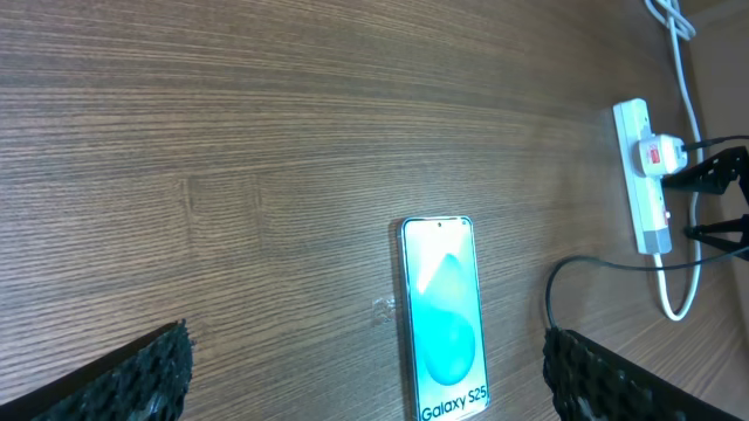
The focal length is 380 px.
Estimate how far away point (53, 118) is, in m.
0.168
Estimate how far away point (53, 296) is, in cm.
16.0
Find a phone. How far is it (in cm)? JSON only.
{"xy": [438, 250], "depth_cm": 27.7}
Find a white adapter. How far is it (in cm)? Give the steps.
Location: (653, 156)
Edge pixels: (644, 100), (670, 250)
Size in pixels = √((670 − 644)² + (250 − 100)²) = 152 px
Physical size ≈ 19.8 cm
Distance = focal length × physical size ÷ size in pixels = 380 × 19.8 ÷ 152 = 49.5 cm
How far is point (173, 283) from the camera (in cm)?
18.6
